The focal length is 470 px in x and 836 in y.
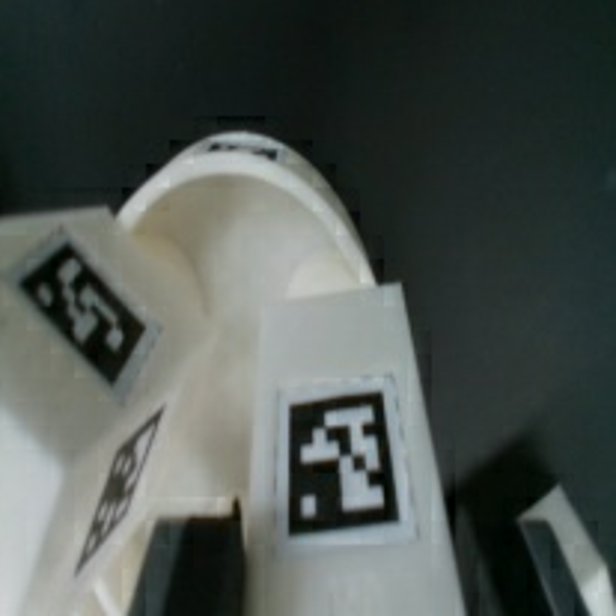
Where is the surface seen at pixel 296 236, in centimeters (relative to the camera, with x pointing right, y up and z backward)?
(-0.4, 1.3, -15.0)

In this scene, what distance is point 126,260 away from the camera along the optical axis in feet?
0.404

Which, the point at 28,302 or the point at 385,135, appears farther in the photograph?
the point at 385,135

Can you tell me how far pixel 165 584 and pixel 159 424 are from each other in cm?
4.2

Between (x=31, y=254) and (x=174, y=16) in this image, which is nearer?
(x=31, y=254)

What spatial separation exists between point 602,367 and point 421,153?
8.0 centimetres

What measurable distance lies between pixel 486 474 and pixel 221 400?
9.8 centimetres

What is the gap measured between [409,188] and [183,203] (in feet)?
0.239

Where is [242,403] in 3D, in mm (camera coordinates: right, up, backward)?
(-22, -18, -159)

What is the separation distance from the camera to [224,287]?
15.2cm

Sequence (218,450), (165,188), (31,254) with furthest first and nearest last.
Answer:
(218,450)
(165,188)
(31,254)

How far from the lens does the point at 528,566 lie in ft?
0.242

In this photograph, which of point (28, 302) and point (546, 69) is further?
point (546, 69)

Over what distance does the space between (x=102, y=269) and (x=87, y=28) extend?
5.9 centimetres

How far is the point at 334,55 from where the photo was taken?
0.149 metres

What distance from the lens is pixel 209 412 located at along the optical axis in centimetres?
15.8

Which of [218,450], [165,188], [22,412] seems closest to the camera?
[22,412]

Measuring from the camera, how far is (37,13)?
147mm

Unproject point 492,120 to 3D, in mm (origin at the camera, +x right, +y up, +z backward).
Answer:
(60, 34, -152)

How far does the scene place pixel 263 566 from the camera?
3.11 inches

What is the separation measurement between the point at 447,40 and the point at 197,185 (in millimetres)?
82

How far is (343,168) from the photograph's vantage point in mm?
155

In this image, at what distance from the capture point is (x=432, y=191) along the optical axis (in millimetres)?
156
